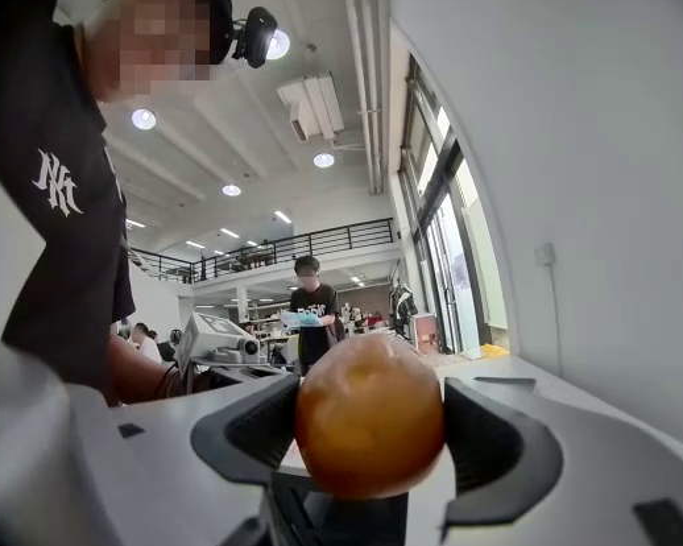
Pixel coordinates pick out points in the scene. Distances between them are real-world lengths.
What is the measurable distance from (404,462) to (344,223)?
5.714 metres

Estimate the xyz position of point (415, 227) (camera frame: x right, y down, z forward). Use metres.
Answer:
(1.620, -1.017, 4.115)

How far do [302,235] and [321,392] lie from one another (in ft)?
19.205

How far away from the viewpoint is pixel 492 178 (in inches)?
35.94

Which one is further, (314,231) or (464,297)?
(314,231)

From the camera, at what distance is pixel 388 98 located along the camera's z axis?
277.3cm

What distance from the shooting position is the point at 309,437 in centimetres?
7.6

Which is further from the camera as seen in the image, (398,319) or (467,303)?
(398,319)

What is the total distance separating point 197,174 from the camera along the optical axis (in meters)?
4.823

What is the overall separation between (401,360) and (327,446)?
0.052 metres

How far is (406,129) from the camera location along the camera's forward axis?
345.7 centimetres

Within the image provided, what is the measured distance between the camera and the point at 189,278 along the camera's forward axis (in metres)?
6.157

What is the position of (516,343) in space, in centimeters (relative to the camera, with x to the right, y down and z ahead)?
(99.4, 40.8, 84.6)

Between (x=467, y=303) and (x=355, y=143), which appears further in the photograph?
(x=355, y=143)

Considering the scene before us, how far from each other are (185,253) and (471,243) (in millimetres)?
8226

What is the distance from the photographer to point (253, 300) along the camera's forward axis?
621.8cm

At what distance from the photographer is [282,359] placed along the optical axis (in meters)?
2.854

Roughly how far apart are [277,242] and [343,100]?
421.0 centimetres

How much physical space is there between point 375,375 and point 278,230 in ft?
21.241

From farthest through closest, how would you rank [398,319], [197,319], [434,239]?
1. [398,319]
2. [434,239]
3. [197,319]

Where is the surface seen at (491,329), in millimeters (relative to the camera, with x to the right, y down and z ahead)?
(1596, 605, 1732)

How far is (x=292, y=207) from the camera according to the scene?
5857mm

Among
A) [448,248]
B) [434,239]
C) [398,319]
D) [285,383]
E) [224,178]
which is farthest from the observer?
[224,178]
